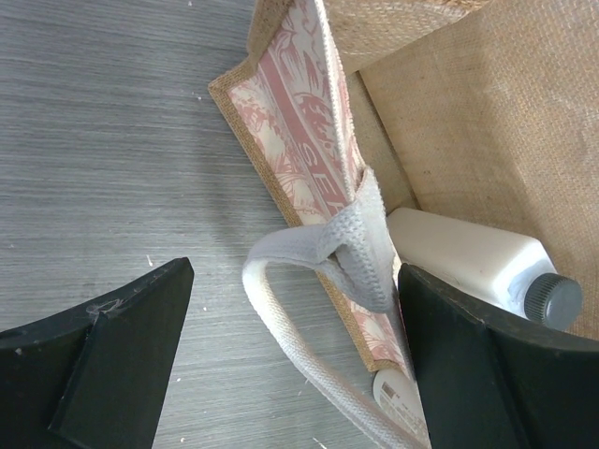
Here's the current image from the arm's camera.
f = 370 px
- What's the range from the camera to the spot at pixel 379,117? Roughly is fine. Write numbers in words.
- Thirty-five centimetres
- Could you estimate how far the spot at pixel 51,305 is from the camera? Roughly is fine. Write numbers in words.
- Thirty centimetres
- The spot at pixel 121,354 and the spot at pixel 533,212: which is further from the camera?
- The spot at pixel 533,212
- Which of these two is further from the camera: the spot at pixel 515,321, the spot at pixel 194,91?
- The spot at pixel 194,91
- How much distance separates the camera from the spot at pixel 117,357? Roughly is fine. Write numbers in words.
- Nine centimetres
